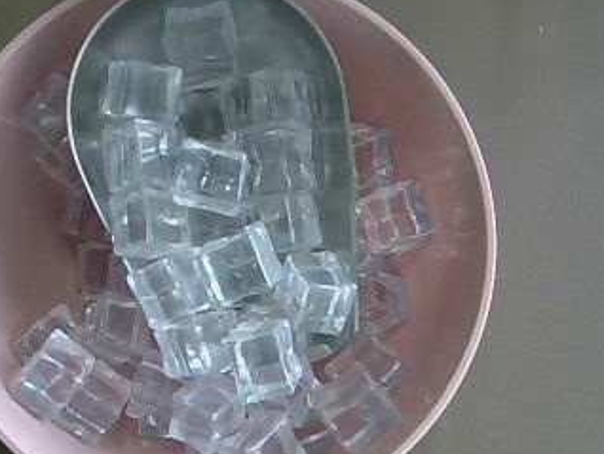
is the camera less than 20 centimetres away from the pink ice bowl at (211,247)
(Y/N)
N
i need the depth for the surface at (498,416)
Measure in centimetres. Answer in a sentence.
In camera coordinates, the surface at (498,416) has a depth of 40.2 centimetres.
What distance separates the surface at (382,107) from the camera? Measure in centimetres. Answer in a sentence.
The camera sees the surface at (382,107) at a depth of 35.2 centimetres.
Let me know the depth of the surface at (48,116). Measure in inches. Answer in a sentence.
The distance from the camera to the surface at (48,116) is 13.3 inches.
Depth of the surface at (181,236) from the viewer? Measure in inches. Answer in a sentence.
The surface at (181,236) appears at a camera distance of 12.3 inches.
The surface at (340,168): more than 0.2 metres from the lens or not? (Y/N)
Y
